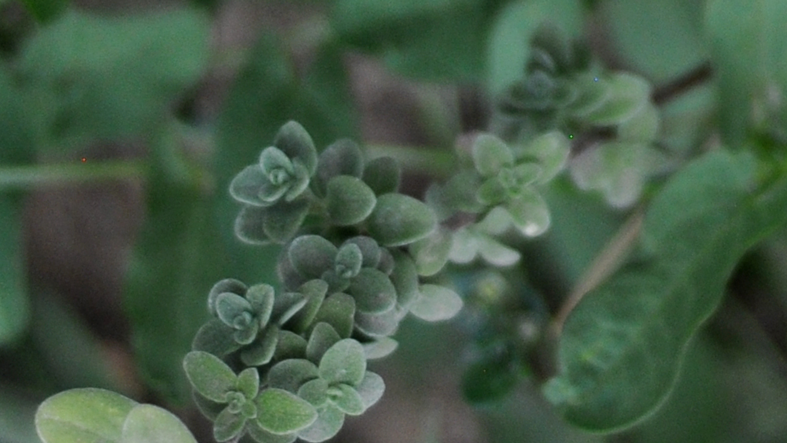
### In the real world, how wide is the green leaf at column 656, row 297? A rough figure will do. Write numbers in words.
one centimetre

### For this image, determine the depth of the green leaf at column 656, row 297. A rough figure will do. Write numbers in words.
seventeen centimetres

